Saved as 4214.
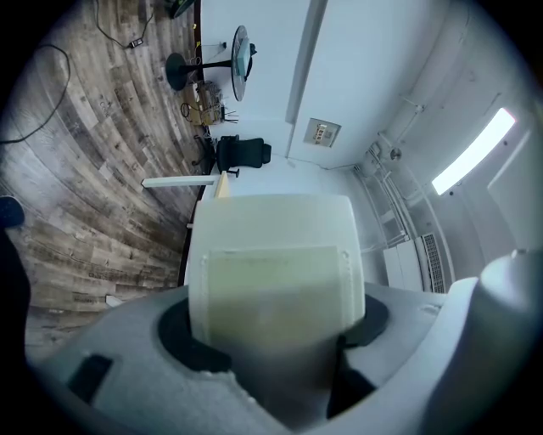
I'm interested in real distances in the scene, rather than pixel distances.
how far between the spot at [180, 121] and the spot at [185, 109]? 0.18 m
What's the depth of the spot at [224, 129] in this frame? 1.83 m
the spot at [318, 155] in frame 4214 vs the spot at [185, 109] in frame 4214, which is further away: the spot at [318, 155] in frame 4214
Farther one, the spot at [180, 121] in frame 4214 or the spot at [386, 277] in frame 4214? the spot at [386, 277] in frame 4214
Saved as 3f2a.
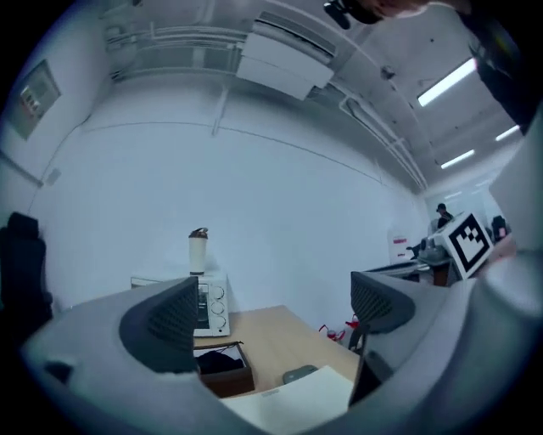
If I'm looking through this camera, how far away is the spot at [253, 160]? 1.00 m
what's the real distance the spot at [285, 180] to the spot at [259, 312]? 1.01 m
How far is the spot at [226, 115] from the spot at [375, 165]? 2.68 m
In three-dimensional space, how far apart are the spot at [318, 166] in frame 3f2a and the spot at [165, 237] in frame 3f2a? 1.46 m
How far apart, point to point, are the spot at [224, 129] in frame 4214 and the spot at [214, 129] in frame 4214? 0.16 m
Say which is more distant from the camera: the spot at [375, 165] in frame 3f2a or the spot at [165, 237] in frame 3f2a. the spot at [375, 165] in frame 3f2a
